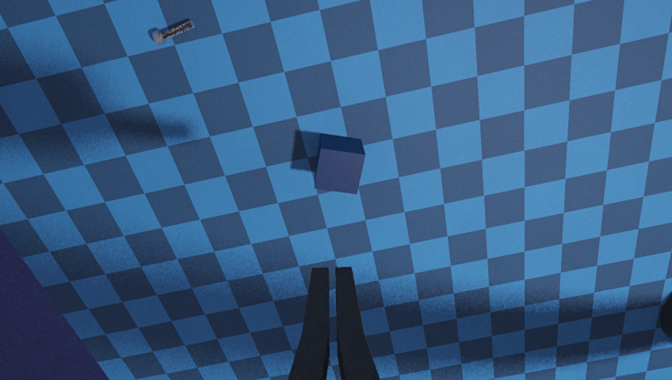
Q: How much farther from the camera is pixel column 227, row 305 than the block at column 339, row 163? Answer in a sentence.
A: The additional distance from the camera to pixel column 227, row 305, beyond the block at column 339, row 163, is 8.0 centimeters.
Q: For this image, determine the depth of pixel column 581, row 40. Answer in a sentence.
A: The estimated depth of pixel column 581, row 40 from the camera is 23.5 centimeters.
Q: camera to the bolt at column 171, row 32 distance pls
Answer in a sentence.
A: Measured from the camera, the bolt at column 171, row 32 is 21.9 centimeters away.
